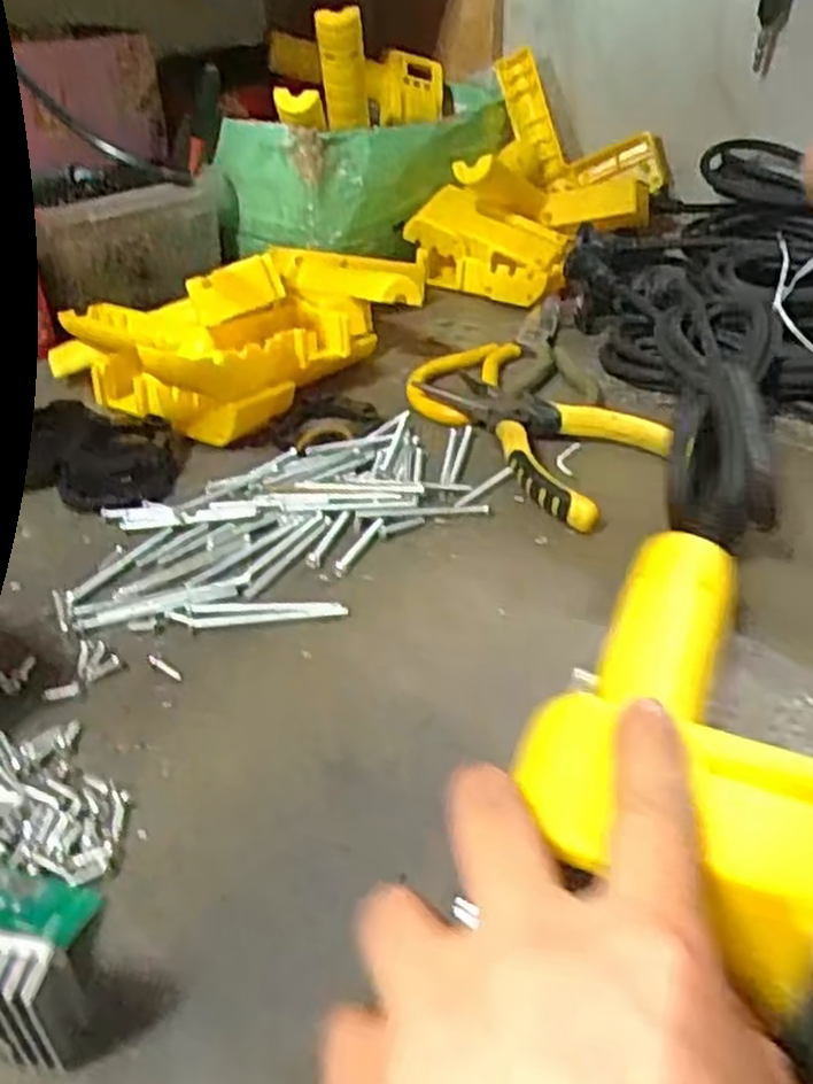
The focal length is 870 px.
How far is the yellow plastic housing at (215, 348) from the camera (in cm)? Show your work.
Edges: (53, 376), (422, 266)
Physical size ~ 22.8 cm
Size in pixels = sqrt((422 - 53)**2 + (376 - 266)**2) = 385 px
Depth = focal length * physical size / size in pixels = 870 * 22.8 / 385 = 51.5 cm
